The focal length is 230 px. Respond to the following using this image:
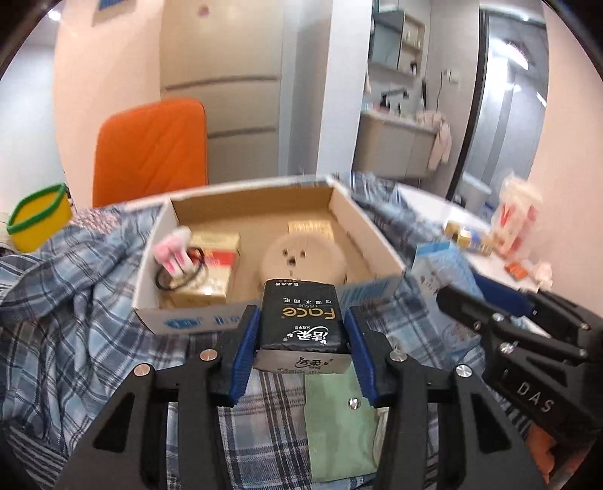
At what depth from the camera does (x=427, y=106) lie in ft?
5.011

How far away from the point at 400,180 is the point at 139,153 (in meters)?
2.147

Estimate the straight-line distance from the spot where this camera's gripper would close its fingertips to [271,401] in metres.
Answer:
0.078

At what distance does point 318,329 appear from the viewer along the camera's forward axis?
0.361ft

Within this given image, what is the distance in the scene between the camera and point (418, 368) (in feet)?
0.218

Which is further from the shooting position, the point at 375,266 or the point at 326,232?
the point at 326,232

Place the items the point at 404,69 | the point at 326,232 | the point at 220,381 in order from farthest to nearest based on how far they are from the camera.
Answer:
the point at 404,69, the point at 326,232, the point at 220,381

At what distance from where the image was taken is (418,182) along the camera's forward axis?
1.904 meters

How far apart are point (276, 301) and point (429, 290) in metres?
0.104

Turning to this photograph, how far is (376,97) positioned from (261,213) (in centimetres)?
174.1

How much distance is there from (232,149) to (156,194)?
597 millimetres

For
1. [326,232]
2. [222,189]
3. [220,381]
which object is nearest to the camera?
[220,381]

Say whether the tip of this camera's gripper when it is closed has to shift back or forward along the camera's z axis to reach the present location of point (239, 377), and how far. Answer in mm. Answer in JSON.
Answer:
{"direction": "back", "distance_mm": 58}

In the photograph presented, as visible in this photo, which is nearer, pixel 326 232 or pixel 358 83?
pixel 326 232

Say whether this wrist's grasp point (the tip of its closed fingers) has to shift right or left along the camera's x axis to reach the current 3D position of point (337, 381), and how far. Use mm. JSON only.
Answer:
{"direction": "right", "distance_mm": 29}

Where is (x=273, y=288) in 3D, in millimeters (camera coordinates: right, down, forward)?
(-15, 21, 133)

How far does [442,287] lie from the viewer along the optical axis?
127 millimetres

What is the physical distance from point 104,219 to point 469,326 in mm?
471

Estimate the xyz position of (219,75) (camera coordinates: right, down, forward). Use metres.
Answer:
(-0.324, -0.709, 0.696)

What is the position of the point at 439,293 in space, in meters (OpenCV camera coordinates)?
(0.091, 0.028, 0.129)

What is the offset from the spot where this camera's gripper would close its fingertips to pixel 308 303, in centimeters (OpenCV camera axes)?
(0.5, -0.6, -0.5)

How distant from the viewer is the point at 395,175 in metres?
1.493

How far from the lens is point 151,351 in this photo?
0.152 metres

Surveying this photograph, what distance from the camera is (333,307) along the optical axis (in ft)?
0.410

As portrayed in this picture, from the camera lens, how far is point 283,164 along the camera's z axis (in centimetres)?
162.1

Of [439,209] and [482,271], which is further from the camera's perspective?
[439,209]

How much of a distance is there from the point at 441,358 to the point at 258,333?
0.175m
